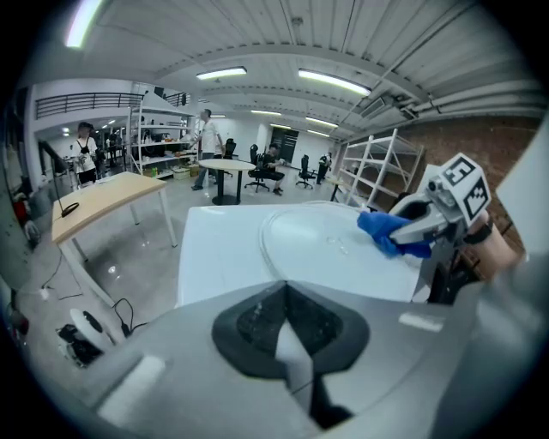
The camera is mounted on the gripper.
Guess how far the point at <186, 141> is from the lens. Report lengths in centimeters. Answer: The distance between the lens and the point at <186, 141> is 293.3 cm.
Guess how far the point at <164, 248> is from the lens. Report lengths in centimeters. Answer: The point at <164, 248> is at a depth of 118.5 cm.
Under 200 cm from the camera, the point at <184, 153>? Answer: no
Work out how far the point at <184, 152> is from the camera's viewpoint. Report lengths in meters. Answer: From the viewpoint of this photo, the point at <184, 152> is 3.062 m away.
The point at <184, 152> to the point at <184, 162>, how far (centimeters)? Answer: Measured in 3D, the distance from the point at <184, 152> to the point at <184, 162> is 47.0 cm.
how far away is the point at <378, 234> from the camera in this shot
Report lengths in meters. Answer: The point at <378, 234> sits 0.203 m from the camera.
